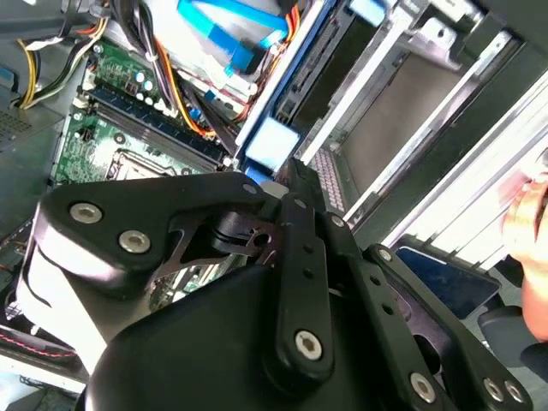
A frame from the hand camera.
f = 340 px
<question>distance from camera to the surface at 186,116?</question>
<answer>The surface at 186,116 is at a depth of 28.6 cm.</answer>
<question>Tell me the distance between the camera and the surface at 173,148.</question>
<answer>Along the camera's viewing axis, the surface at 173,148 is 33.7 cm out.</answer>
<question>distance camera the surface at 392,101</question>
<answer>The distance between the lens and the surface at 392,101 is 28.0 cm.</answer>
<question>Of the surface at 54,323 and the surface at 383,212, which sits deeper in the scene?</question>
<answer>Of the surface at 54,323 and the surface at 383,212, the one with the larger depth is the surface at 383,212.</answer>
